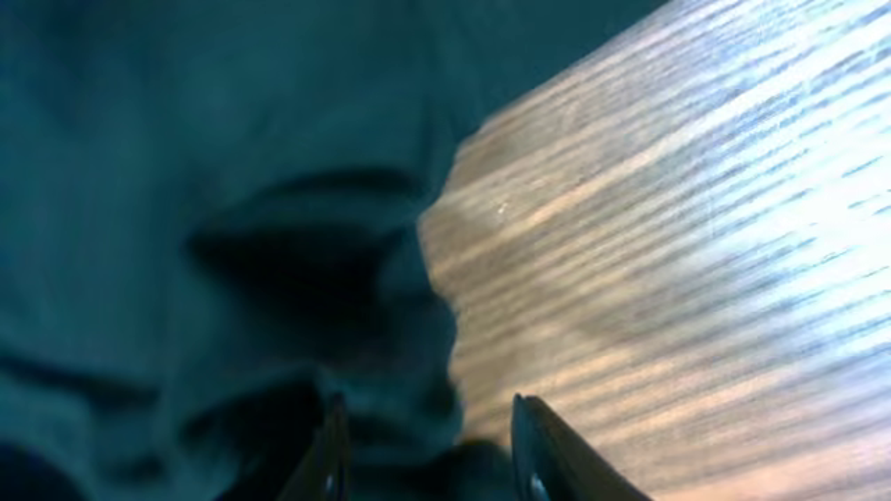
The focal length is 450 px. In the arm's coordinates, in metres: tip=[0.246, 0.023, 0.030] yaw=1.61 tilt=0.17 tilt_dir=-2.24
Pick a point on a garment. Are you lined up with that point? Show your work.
Garment: pixel (237, 131)
Going straight down, the gripper lands at: (460, 317)
Gap right in the image ≈ -0.065 m
Gap up in the image ≈ 0.055 m
Image right, in the arm's axes = (cos(yaw), sin(yaw)) = (cos(1.61), sin(1.61)) = (-0.039, 0.999)
Image up, in the arm's axes = (-sin(yaw), cos(yaw)) = (-0.999, -0.039)
Move = gap right · image right + gap up · image up = -0.065 · (-0.039, 0.999) + 0.055 · (-0.999, -0.039) = (-0.052, -0.067) m
New position = tip + move = (0.246, 0.023) + (-0.052, -0.067) = (0.194, -0.044) m
Distance to move = √((-0.052)² + (-0.067)²) = 0.085 m
Lined up (within 0.02 m)? 0.085 ≥ 0.02, so no
